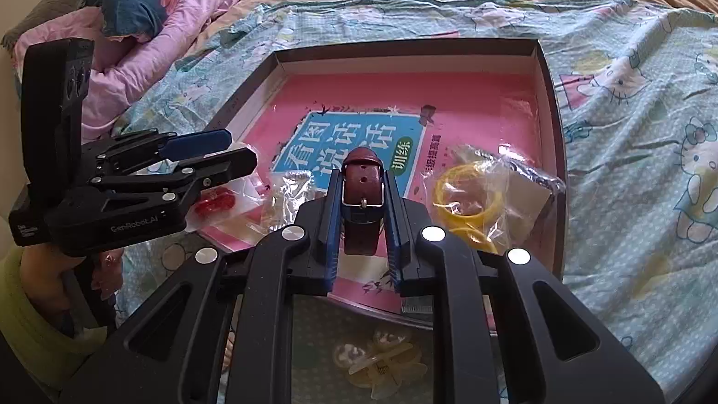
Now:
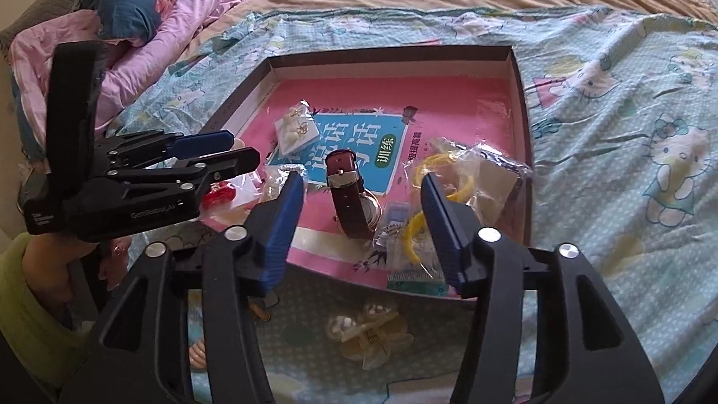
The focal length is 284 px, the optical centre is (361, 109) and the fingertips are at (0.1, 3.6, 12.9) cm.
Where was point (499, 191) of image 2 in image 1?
[530, 208]
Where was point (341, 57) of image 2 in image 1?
[353, 50]
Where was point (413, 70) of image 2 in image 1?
[430, 65]
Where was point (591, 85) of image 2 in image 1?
[621, 84]
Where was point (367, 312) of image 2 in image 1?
[377, 341]
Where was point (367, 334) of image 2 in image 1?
[377, 365]
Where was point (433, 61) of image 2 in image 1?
[453, 56]
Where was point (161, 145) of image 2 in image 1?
[154, 146]
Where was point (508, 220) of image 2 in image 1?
[536, 239]
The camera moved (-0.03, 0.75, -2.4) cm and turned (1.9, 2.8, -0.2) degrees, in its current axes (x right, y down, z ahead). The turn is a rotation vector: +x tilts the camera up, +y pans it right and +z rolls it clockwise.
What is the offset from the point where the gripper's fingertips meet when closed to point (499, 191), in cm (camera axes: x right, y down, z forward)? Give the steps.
Same point in image 1: (530, 208)
Lens distortion: too large to triangulate
Depth by eye ≈ 14.8 cm
Right of the camera ≈ 8.1 cm
Down from the camera ≈ 4.8 cm
From the fingertips = (right, down, depth) − fingertips = (8.1, 4.8, 14.8) − (0.1, 3.6, 12.9) = (8.0, 1.2, 1.9) cm
Between the fingers? no
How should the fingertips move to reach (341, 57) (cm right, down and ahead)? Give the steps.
Same point in image 1: (353, 50)
Lens distortion: small
With the camera's turn undone = (353, 50) rotated by (-1.9, -2.8, 0.2) degrees = (339, 60)
Disparity in y = 60 − 57 = 3 px, too small to triangulate
Depth by eye ≈ 32.4 cm
Right of the camera = (x − centre x) × depth ÷ focal length = (341 − 361) × 32.4 ÷ 284 = -2.3 cm
Down from the camera = (y − centre y) × depth ÷ focal length = (57 − 109) × 32.4 ÷ 284 = -5.9 cm
From the fingertips = (right, down, depth) − fingertips = (-2.3, -5.9, 32.4) − (0.1, 3.6, 12.9) = (-2.4, -9.5, 19.5) cm
Between the fingers? no
